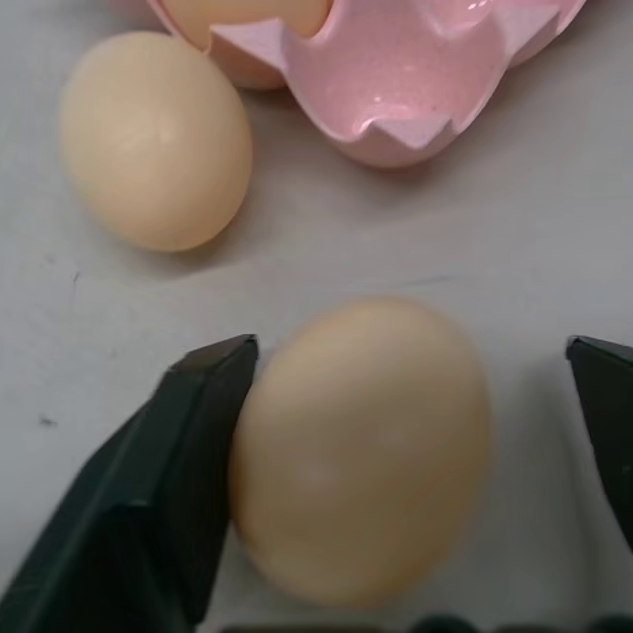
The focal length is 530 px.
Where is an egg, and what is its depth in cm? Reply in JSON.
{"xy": [360, 453], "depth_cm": 7.1}
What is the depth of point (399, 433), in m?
0.073
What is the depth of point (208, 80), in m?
0.105
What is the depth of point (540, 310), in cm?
11.1
